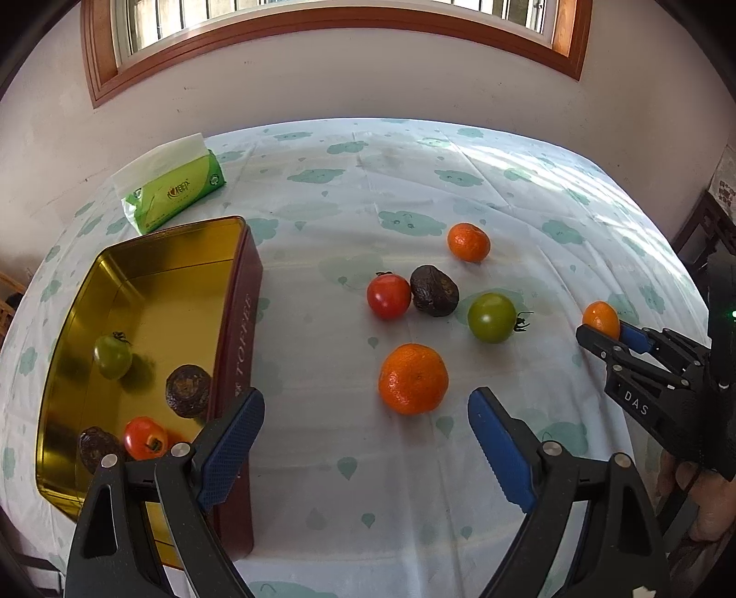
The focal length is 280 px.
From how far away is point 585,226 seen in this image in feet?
0.980

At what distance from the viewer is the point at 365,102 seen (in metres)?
0.611

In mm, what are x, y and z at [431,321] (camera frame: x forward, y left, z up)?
(204, -47, -7)

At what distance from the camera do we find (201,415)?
0.479 feet

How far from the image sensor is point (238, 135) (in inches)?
17.17

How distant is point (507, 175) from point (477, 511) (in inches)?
16.69

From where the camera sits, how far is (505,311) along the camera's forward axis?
171 mm

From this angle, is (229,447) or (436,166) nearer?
(229,447)

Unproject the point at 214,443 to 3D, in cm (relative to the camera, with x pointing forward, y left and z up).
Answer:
(7.0, 4.6, -4.0)

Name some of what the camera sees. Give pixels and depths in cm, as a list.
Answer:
- tangerine [412, 378]: 14.7 cm
- tin [151, 294]: 21.3 cm
- cloud-print tablecloth [400, 221]: 27.0 cm

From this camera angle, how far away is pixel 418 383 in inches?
5.75

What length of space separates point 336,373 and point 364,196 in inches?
8.05

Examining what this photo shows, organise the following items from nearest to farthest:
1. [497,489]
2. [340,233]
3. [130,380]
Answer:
[497,489] → [130,380] → [340,233]

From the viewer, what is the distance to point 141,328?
19.2cm

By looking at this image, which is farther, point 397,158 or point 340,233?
point 397,158

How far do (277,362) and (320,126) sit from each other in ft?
1.528

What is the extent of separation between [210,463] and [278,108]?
82.3cm

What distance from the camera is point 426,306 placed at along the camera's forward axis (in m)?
0.190
